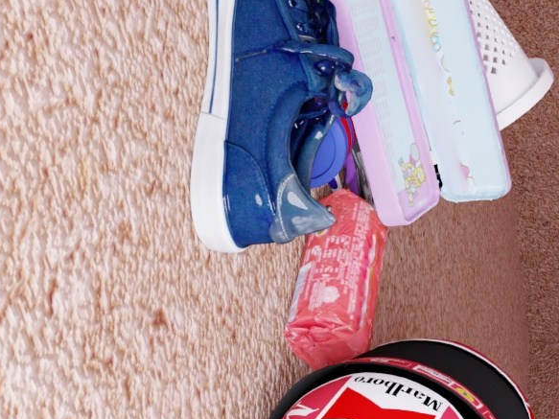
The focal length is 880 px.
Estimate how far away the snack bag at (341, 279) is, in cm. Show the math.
Opposite edges: (357, 194), (317, 369)
Physical size ≈ 15.7 cm
Apparent size = √((357 - 317)² + (369 - 194)²) = 180 px
Distance from the camera = focal length × physical size / apparent size = 880 × 15.7 / 180 = 76.8 cm
